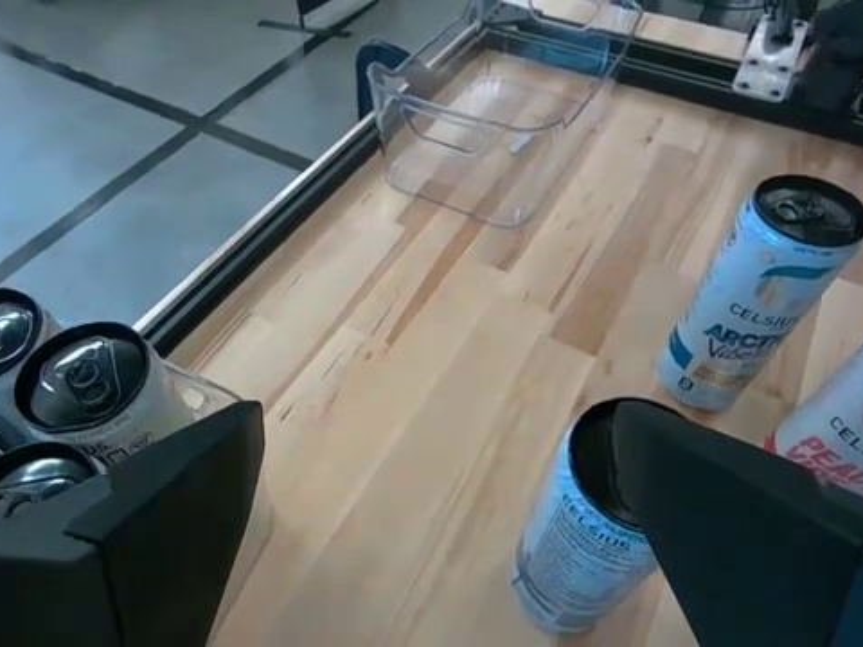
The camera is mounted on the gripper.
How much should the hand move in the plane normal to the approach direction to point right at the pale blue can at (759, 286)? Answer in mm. It's 182 millimeters right and 28 millimeters down.
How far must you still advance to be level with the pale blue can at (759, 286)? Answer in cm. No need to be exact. Close to 20 centimeters.
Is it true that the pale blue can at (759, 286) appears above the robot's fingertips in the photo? Yes.
